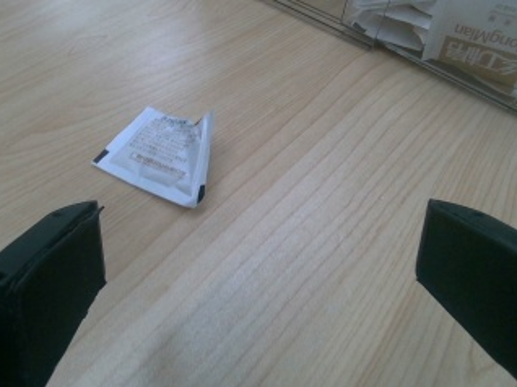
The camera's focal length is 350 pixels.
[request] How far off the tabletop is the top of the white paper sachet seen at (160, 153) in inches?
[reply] 0.7 in
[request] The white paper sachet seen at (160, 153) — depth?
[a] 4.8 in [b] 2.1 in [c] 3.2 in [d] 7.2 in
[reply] [d]
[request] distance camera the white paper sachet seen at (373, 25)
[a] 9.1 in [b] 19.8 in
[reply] [a]
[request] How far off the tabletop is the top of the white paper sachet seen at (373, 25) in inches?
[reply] 0.9 in
